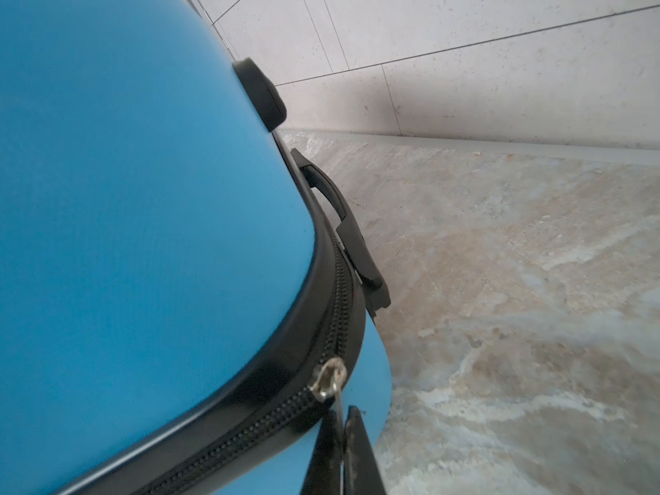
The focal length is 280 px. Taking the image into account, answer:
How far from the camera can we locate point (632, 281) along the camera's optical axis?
0.152 metres

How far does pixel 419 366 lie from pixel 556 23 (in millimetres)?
250

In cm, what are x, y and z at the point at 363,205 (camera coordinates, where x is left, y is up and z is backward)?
(-3.8, 4.3, -31.4)

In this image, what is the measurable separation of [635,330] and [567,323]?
2.7 cm

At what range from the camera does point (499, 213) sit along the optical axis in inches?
8.71

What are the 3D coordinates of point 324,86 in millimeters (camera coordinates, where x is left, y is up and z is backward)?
(9, 233, -448)

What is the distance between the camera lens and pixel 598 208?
186mm

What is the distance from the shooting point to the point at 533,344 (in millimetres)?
156

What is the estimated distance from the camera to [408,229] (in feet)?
0.851

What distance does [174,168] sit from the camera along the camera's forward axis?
2.25 inches

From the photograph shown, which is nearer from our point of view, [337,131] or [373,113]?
[373,113]

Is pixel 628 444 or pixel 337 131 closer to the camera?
pixel 628 444

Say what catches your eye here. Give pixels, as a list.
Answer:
- zipper slider (330, 380)
- black side handle (344, 213)

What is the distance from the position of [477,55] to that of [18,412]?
0.342 meters

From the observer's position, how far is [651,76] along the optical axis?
0.190m

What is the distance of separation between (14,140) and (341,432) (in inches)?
3.56

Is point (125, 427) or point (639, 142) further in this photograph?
point (639, 142)

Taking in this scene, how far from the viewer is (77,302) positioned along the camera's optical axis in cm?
5.1
